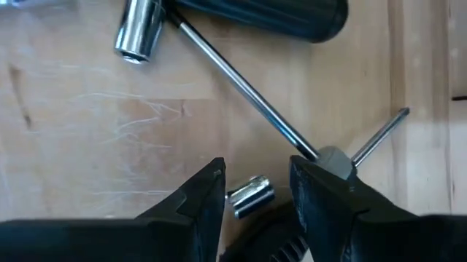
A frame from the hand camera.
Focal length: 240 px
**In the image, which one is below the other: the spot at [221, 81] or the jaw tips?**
the jaw tips

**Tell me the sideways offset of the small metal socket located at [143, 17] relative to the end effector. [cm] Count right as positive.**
-4.6

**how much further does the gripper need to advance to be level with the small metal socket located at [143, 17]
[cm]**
0.8

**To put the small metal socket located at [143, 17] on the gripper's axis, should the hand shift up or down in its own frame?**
up

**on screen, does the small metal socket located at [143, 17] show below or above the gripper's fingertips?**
above

